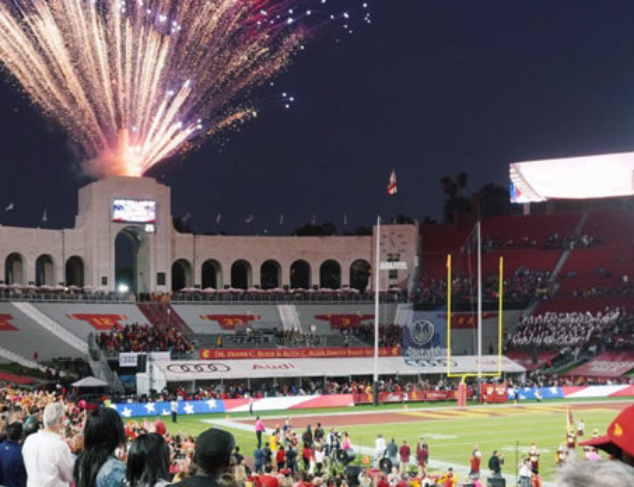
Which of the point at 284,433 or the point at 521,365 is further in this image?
the point at 521,365

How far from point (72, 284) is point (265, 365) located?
69.0ft

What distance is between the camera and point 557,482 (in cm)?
221

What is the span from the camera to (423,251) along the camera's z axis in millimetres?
79468

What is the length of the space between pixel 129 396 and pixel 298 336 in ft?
60.1

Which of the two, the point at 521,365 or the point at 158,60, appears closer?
the point at 158,60

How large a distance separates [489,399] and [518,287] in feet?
79.4

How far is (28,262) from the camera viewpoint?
6502 centimetres

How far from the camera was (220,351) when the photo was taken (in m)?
54.5

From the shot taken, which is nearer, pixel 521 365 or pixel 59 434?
pixel 59 434

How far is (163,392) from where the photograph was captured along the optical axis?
48.6 m

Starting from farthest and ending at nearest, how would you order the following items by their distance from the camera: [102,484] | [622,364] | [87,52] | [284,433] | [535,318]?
[535,318] > [622,364] > [87,52] > [284,433] > [102,484]

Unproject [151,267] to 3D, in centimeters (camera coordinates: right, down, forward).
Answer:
(-1210, 185, 6780)

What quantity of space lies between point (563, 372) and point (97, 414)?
58136mm

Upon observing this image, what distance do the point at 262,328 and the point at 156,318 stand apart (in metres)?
7.91

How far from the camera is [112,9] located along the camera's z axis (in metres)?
44.5

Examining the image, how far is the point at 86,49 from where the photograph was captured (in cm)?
4583

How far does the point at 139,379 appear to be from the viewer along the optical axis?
48560 mm

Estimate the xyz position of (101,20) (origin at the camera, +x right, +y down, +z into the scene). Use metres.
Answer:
(-10.34, -10.66, 45.35)

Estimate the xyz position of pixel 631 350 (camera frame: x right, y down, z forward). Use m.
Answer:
(20.96, 7.14, 60.64)

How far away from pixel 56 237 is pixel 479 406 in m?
33.8

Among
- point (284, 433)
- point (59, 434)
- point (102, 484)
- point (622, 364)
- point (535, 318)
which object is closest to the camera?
point (102, 484)

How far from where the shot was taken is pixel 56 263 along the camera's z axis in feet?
218
